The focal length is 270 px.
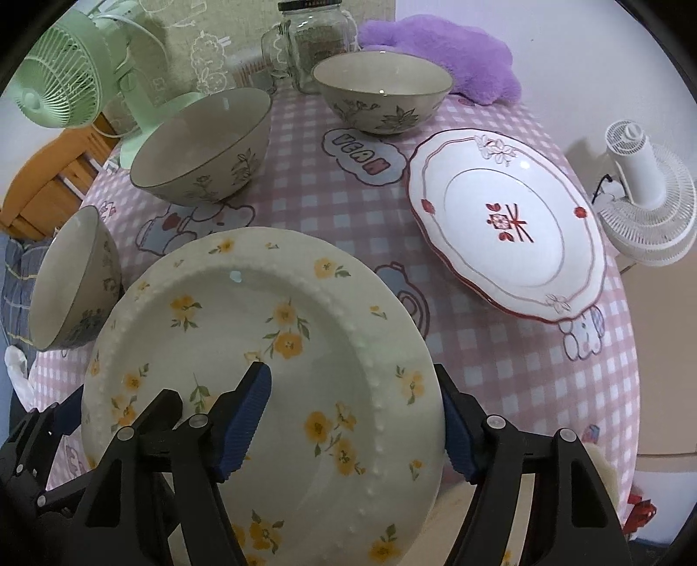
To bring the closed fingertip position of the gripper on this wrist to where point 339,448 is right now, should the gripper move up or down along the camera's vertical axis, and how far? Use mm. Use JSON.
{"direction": "down", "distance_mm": 28}

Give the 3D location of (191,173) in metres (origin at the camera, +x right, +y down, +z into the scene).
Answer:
(-0.096, -0.078, 0.133)

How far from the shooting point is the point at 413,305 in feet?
0.551

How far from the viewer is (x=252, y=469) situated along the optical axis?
0.105 metres

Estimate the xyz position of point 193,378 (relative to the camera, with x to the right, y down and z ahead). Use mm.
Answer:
(-84, 44, 127)

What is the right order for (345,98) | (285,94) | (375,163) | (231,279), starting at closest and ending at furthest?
(231,279) < (345,98) < (375,163) < (285,94)

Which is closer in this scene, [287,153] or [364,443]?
[364,443]

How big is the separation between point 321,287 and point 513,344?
134 mm

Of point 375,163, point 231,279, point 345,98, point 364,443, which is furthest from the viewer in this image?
point 375,163

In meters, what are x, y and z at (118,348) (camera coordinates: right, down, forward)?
(-0.138, 0.030, 0.118)

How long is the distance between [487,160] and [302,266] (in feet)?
0.636

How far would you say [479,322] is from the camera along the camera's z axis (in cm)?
16.1

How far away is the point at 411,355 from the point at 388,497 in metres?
0.056

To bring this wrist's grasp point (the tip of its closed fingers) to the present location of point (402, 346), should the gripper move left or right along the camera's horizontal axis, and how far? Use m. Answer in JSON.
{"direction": "right", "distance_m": 0.020}

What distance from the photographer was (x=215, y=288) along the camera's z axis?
134 millimetres

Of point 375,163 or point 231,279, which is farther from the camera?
point 375,163

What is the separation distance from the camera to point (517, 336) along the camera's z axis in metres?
0.155

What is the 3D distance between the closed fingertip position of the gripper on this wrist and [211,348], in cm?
7.5

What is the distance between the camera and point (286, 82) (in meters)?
0.265

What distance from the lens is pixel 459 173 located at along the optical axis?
19.3 centimetres

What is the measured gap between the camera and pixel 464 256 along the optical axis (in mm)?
167

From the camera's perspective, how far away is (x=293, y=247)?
0.417 ft

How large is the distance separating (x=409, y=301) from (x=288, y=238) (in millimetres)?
86

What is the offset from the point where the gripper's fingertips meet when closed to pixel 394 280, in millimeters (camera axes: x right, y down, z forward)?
(30, -49, 46)

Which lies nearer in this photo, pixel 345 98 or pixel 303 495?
pixel 303 495

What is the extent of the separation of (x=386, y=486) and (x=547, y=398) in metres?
0.139

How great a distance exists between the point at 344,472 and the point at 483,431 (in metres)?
0.060
